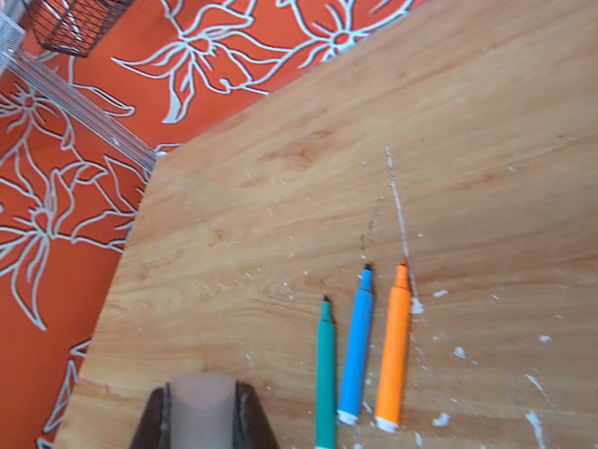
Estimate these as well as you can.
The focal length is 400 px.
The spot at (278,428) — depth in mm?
386 millimeters
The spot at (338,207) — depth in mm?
463 millimeters
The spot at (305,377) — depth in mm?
394 millimeters
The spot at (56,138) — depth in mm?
721 millimeters
